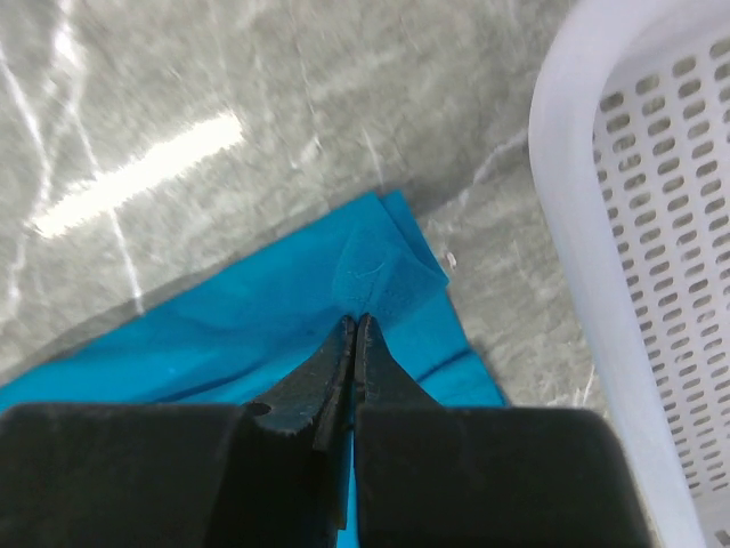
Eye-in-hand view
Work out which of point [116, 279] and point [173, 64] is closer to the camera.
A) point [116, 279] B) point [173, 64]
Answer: B) point [173, 64]
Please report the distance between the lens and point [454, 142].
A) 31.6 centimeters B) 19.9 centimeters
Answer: B) 19.9 centimeters
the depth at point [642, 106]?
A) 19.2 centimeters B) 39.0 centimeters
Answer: A) 19.2 centimeters
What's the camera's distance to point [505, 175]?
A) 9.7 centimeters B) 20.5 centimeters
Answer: B) 20.5 centimeters
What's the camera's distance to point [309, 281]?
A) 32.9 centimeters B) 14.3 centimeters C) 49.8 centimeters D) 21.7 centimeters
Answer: D) 21.7 centimeters
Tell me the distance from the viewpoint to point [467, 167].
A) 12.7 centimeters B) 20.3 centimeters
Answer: B) 20.3 centimeters
